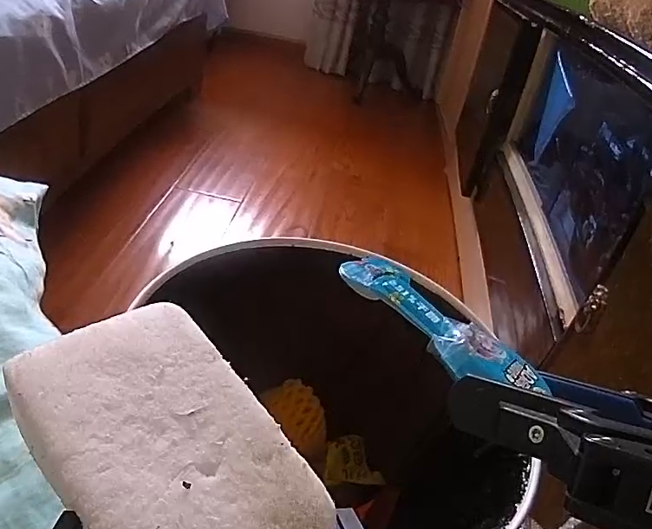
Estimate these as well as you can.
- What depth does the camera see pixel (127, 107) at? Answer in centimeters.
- Roughly 118 cm.
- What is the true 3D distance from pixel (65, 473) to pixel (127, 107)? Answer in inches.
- Best guess: 49 in.
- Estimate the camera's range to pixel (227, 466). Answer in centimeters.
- Pixel (227, 466) sits about 10 cm away.
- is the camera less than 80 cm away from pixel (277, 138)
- Nope
